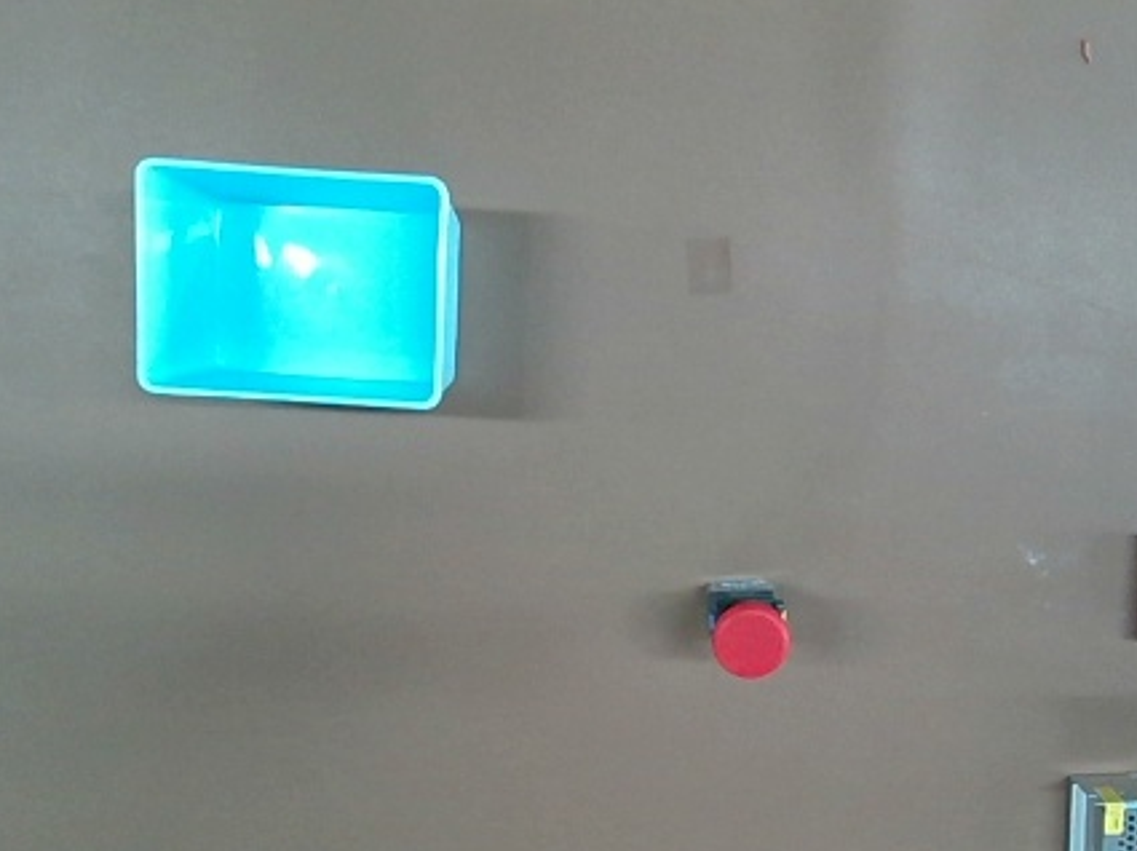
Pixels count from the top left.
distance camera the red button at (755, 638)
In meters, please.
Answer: 0.523
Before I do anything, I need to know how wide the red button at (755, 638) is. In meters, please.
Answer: 0.039
